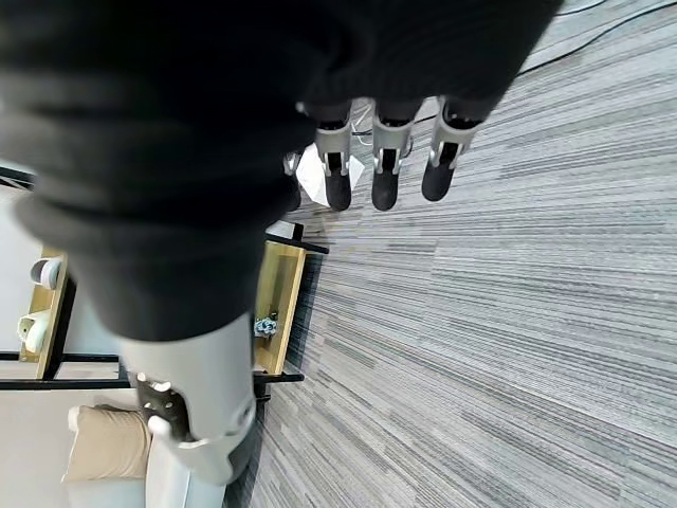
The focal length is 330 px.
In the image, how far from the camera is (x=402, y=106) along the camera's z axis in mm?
111

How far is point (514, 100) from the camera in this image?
72.2 cm

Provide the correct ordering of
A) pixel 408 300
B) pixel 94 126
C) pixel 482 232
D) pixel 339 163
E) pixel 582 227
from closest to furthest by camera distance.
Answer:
1. pixel 94 126
2. pixel 339 163
3. pixel 582 227
4. pixel 482 232
5. pixel 408 300

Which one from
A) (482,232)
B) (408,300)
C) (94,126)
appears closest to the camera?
(94,126)

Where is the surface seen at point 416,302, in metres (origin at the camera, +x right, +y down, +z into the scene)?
(0.235, 0.078, 0.858)

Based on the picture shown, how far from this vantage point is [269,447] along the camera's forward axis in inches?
53.54

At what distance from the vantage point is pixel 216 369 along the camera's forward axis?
6.1cm

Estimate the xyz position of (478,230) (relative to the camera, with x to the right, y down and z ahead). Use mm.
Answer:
(344, -96, 742)

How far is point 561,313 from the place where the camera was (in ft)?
1.896

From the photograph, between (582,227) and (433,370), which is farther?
(433,370)

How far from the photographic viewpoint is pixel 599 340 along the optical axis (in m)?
0.525

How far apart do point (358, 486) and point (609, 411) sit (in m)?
0.662

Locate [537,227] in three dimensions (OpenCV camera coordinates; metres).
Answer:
(0.411, -0.089, 0.639)

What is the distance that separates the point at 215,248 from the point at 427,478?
862mm

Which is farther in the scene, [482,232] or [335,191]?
[482,232]

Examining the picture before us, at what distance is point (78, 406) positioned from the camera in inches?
55.14

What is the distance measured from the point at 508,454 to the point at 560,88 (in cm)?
71.5

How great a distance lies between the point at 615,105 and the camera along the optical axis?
562 mm

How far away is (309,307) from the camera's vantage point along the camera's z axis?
1.300 meters

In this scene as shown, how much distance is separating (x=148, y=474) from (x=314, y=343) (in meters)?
0.986

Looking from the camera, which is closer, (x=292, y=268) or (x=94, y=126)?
(x=94, y=126)

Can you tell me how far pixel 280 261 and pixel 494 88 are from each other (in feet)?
4.316

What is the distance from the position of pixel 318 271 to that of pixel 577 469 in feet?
3.097
